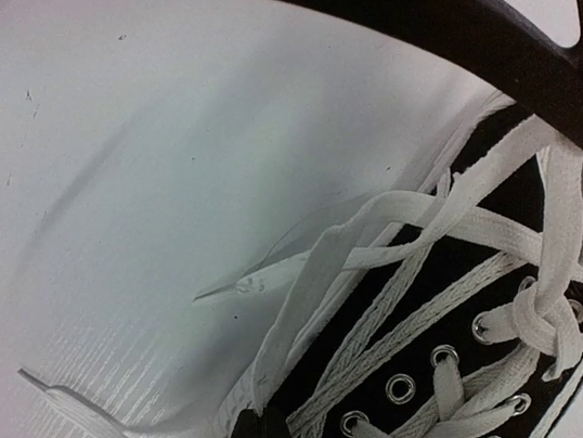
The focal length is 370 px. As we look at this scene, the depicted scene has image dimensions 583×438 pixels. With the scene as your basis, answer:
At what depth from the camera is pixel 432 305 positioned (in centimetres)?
9.4

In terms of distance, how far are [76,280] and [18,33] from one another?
180mm

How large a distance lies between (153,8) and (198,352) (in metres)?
0.19

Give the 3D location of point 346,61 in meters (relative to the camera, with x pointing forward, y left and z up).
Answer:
(0.179, -0.029, 0.081)

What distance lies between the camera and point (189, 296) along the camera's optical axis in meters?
0.14

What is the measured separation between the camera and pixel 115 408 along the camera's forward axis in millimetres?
122

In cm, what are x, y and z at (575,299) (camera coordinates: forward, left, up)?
(7.7, -7.5, -2.0)

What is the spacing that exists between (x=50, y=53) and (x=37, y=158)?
0.242ft

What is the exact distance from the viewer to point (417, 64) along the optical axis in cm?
18.2

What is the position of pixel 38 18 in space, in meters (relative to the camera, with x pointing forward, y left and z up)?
(0.183, 0.164, 0.136)

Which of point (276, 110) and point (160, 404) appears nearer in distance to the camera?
point (160, 404)

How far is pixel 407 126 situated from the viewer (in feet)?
0.56

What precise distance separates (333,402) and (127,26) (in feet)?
0.69

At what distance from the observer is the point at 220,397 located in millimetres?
128

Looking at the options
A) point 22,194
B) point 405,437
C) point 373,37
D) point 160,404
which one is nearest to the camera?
point 405,437

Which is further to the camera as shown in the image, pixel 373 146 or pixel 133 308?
pixel 373 146

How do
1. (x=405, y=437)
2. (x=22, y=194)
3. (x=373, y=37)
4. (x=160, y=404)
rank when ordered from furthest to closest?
1. (x=373, y=37)
2. (x=22, y=194)
3. (x=160, y=404)
4. (x=405, y=437)

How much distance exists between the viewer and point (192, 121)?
0.532 ft

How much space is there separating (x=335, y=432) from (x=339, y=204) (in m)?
0.09

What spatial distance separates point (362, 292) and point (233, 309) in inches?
2.25

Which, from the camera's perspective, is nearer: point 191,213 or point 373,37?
point 191,213

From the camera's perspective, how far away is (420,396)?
8.9 cm

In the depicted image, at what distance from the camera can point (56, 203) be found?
0.15 meters
